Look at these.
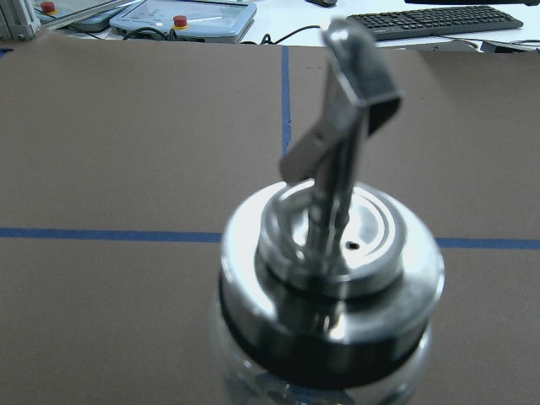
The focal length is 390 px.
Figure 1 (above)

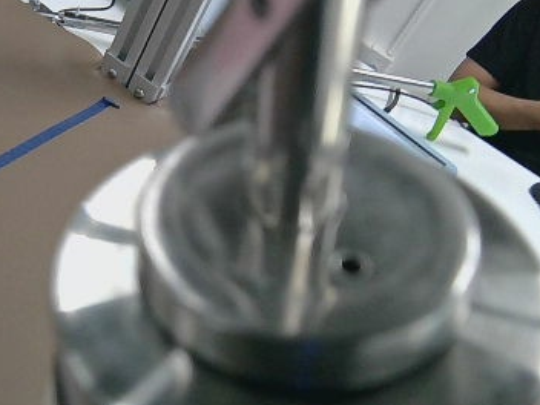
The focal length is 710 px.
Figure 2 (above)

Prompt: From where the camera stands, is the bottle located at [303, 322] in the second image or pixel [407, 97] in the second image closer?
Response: the bottle located at [303, 322] in the second image

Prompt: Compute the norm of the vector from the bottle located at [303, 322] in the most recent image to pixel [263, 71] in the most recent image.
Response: 1.4 inches

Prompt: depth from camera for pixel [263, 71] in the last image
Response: 4.0 inches

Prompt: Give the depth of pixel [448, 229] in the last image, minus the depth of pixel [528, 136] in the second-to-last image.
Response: -12.6 inches

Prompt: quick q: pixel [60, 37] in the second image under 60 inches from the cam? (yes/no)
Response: yes

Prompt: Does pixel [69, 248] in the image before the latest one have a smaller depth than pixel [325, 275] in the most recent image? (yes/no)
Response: no

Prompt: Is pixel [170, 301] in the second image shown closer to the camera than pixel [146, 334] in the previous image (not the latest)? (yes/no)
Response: yes

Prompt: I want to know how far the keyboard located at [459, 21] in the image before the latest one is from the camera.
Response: 38.2 inches

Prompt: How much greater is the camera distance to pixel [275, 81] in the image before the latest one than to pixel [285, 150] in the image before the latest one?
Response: 4.5 inches

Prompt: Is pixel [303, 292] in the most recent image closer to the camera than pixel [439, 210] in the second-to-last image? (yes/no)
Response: yes

